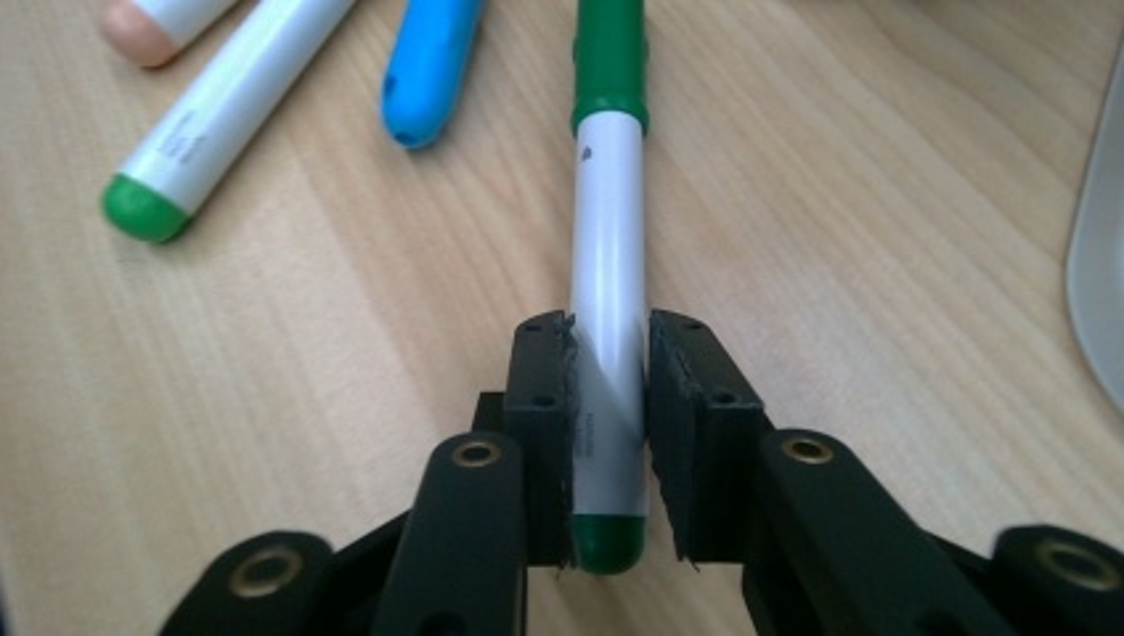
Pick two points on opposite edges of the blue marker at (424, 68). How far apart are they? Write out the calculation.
True size ≈ 1.6 cm
Endpoints: (391, 60), (463, 79)
Apparent size = √((463 - 391)² + (79 - 60)²) = 74 px
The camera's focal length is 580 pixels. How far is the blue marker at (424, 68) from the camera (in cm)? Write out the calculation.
Depth = focal length × true size / apparent size = 580 × 1.6 / 74 = 12.5 cm
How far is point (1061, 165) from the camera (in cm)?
13.6
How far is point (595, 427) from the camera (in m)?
0.09
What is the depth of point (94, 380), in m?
0.12
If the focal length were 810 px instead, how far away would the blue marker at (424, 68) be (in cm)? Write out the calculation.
Depth = focal length × true size / apparent size = 810 × 1.6 / 74 = 17.5 cm
